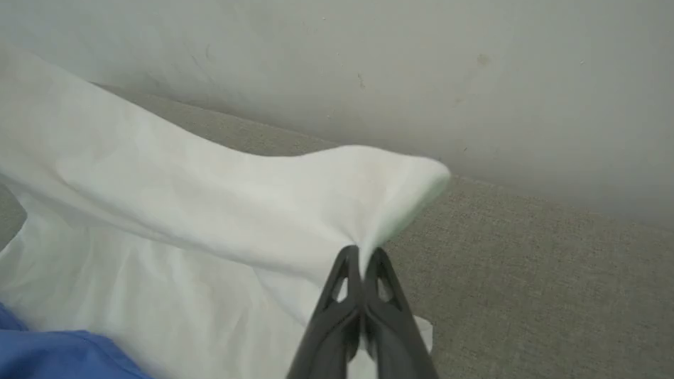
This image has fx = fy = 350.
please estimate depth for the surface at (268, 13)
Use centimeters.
37.7 centimeters or so.
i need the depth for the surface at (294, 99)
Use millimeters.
Around 469 millimeters.
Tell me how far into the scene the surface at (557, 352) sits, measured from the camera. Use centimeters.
Around 18.2 centimeters.
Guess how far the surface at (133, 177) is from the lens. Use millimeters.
It's 209 millimeters away.
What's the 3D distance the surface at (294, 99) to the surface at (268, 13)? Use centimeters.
They're about 11.3 centimeters apart.
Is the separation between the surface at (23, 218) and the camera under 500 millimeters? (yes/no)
yes
